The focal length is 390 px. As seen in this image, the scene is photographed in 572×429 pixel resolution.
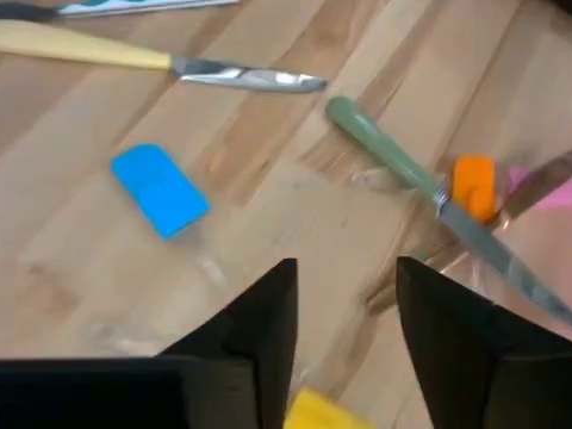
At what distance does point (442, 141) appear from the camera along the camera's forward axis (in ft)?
0.923

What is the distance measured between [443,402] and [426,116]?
249mm

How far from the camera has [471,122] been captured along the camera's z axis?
0.953 ft

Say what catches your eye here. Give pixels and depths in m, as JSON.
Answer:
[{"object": "yellow-handled knife", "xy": [141, 54], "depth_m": 0.258}, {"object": "green-handled knife", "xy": [451, 205], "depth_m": 0.248}, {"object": "blue spatula", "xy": [159, 188], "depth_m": 0.237}]

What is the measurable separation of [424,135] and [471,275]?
0.107m

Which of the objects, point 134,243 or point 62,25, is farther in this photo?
point 62,25

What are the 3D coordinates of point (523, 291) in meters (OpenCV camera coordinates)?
(0.156, 0.051, 0.242)

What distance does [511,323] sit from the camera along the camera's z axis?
6.6 centimetres

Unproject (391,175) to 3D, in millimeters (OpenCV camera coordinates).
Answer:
(74, -27, 267)

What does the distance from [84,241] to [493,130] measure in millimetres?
295

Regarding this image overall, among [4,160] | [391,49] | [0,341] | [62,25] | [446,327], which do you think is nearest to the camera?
[446,327]

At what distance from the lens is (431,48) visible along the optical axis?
307 millimetres

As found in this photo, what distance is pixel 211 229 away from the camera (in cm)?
23.9

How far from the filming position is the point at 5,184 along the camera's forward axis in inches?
9.12

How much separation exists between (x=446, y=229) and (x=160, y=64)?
22.1 centimetres

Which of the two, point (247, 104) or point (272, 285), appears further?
point (247, 104)

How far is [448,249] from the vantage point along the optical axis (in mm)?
253

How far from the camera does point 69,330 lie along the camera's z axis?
0.214 m
